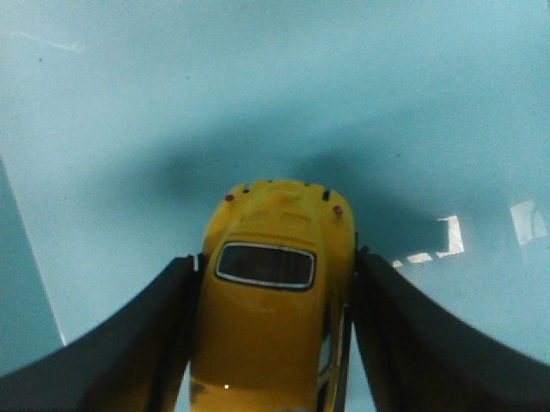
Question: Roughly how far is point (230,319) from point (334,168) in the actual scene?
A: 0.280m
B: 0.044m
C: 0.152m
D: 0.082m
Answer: D

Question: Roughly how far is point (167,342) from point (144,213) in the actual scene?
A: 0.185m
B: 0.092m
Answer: B

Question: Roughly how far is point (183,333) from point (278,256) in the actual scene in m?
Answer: 0.030m

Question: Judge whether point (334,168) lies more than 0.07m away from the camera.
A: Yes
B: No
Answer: A

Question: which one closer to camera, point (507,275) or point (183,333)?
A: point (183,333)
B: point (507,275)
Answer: A

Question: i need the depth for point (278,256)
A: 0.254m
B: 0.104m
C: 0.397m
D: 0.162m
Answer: B

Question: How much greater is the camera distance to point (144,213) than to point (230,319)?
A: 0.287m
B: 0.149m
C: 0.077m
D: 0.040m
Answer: C

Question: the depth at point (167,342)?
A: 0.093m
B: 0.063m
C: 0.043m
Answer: A

